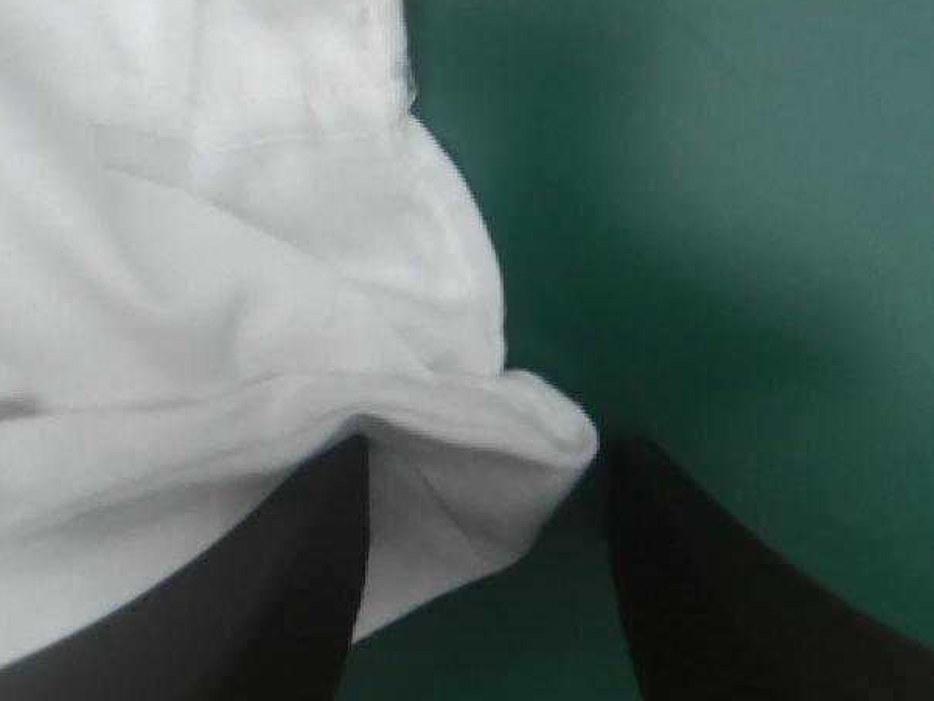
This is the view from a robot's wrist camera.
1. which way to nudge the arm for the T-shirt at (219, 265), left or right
Left.
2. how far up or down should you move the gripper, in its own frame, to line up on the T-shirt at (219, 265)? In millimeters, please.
Up 38 mm.
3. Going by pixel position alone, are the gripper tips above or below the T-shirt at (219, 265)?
Below.
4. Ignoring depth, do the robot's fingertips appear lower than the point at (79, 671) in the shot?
No.
